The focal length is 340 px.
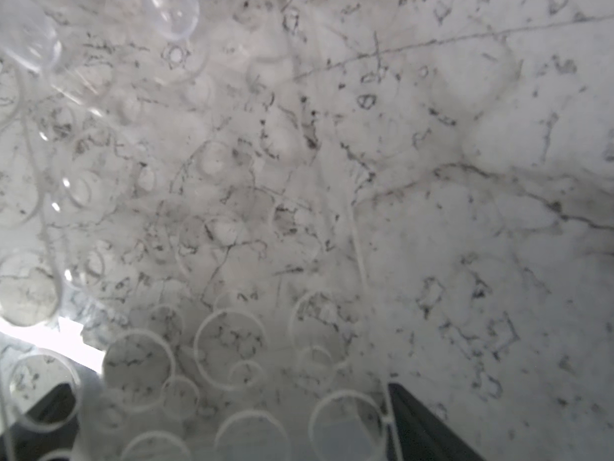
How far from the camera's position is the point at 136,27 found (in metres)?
0.09

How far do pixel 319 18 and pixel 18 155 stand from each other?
3.78 inches

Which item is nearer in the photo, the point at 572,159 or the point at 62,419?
the point at 62,419

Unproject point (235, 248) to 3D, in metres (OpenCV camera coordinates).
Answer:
(-0.021, 0.005, 0.096)

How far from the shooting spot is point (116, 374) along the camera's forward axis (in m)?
0.09

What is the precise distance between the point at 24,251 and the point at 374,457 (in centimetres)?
11.7

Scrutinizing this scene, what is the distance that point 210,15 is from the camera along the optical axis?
92mm

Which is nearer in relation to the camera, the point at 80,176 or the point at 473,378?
the point at 80,176

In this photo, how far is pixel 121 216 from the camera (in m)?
0.09

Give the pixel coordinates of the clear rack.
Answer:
[233, 450]

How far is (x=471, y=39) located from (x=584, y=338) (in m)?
0.09

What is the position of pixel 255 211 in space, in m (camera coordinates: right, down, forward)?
(-0.015, -0.005, 0.097)

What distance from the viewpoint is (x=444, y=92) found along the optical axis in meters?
0.11

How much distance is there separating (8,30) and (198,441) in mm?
126

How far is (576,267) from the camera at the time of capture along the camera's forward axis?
0.387 ft

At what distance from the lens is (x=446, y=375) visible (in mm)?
111

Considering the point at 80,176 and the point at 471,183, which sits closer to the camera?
the point at 80,176

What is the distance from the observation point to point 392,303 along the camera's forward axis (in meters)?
0.11
